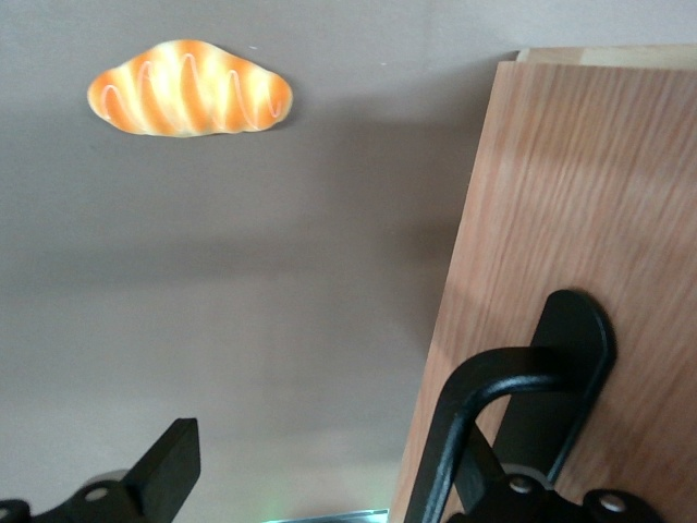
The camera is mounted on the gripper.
<question>What's the actual width across the roll?</question>
<answer>6.2cm.</answer>
<question>So how long's the roll?</question>
<answer>13.4cm.</answer>
<question>Find the distance between the handle and the camera.</question>
<answer>12.8cm.</answer>
<question>What is the true 3D distance from the handle at (510, 373) to the roll at (188, 89)?</question>
<answer>26.4cm.</answer>
<question>Say the depth of the roll.</question>
<answer>27.8cm.</answer>
